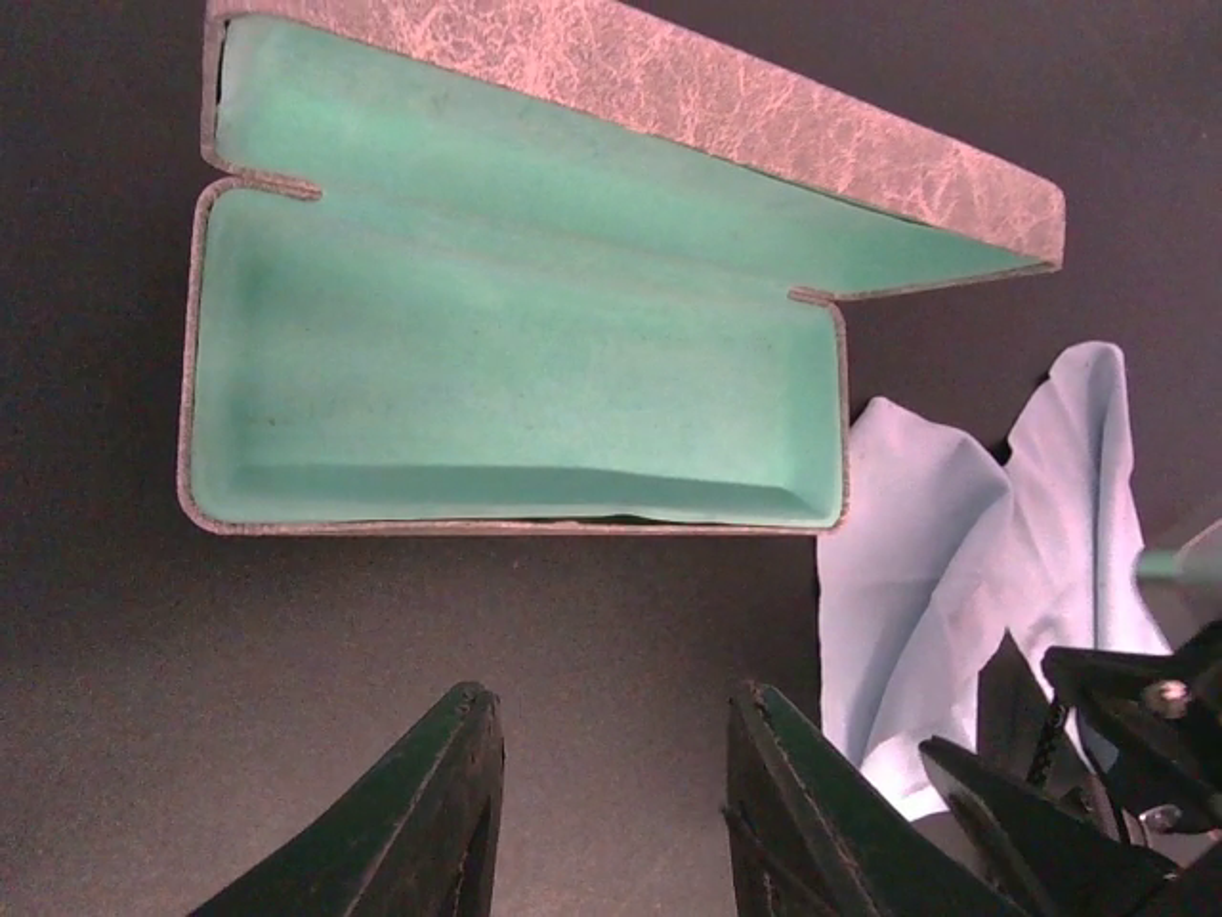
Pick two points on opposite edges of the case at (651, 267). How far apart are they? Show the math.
True size ≈ 17.0 cm
Endpoints: (193, 267), (1051, 267)
Apparent size = 1051 - 193 = 858 px
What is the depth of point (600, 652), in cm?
18.5
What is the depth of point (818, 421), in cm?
21.1
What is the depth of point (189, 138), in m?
0.15
